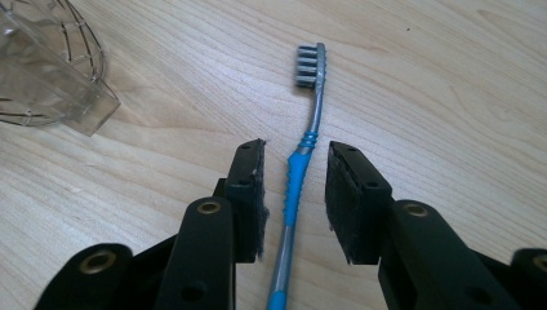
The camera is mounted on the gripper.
| the spot at pixel (116,16) distance to camera | 17.2cm |
| more remote of the spot at pixel (512,278) and the spot at pixel (441,153) | the spot at pixel (441,153) |
| depth of the toothbrush at pixel (303,160) | 14.6cm |
